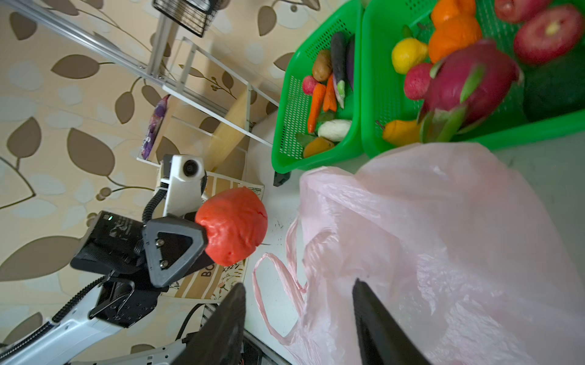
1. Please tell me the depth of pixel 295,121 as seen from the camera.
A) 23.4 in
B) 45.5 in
A) 23.4 in
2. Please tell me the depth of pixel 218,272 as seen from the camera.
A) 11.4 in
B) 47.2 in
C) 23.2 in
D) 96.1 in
C) 23.2 in
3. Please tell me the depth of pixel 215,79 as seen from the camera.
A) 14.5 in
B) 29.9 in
B) 29.9 in
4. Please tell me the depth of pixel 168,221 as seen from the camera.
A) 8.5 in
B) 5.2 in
A) 8.5 in
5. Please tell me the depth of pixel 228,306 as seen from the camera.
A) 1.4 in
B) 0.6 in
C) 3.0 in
C) 3.0 in
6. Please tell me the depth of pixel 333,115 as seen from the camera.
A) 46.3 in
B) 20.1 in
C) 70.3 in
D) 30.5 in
B) 20.1 in
